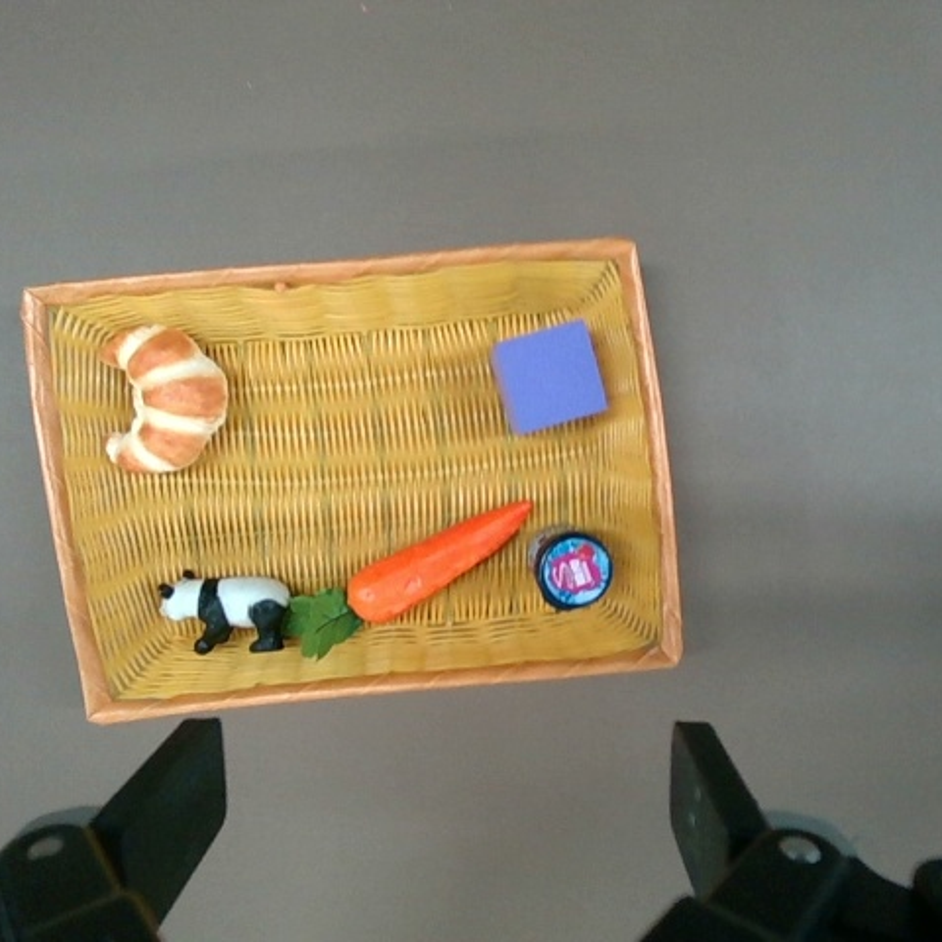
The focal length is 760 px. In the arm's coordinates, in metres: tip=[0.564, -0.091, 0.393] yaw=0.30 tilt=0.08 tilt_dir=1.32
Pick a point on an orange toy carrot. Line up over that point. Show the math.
Orange toy carrot: pixel (407, 577)
Spot straight below the gripper: (458, 559)
Gap right in the picture ≈ -0.036 m
Gap up in the picture ≈ -0.011 m
Picture right, in the arm's axes = (cos(yaw), sin(yaw)) = (cos(0.30), sin(0.30)) = (0.955, 0.296)
Picture up, in the arm's axes = (-sin(yaw), cos(yaw)) = (-0.296, 0.955)
Move = gap right * picture right + gap up * picture up = -0.036 * (0.955, 0.296) + (-0.011) * (-0.296, 0.955) = (-0.031, -0.021) m
Goal = tip + move = (0.564, -0.091) + (-0.031, -0.021) = (0.533, -0.112) m
Distance to move = sqrt((-0.031)^2 + (-0.021)^2) = 0.037 m
Lined up before moving (within 0.02 m)? 0.037 >= 0.02, so no
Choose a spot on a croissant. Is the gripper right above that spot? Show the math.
Croissant: pixel (177, 381)
Spot straight below the gripper: (458, 559)
Gap right in the picture ≈ -0.181 m
Gap up in the picture ≈ 0.124 m
Picture right, in the arm's axes = (cos(yaw), sin(yaw)) = (cos(0.30), sin(0.30)) = (0.955, 0.296)
Picture up, in the arm's axes = (-sin(yaw), cos(yaw)) = (-0.296, 0.955)
Move = gap right * picture right + gap up * picture up = -0.181 * (0.955, 0.296) + 0.124 * (-0.296, 0.955) = (-0.210, 0.065) m
Goal = tip + move = (0.564, -0.091) + (-0.210, 0.065) = (0.354, -0.026) m
Distance to move = sqrt((-0.210)^2 + 0.065^2) = 0.220 m
Lined up (within 0.02 m)? 0.220 >= 0.02, so no
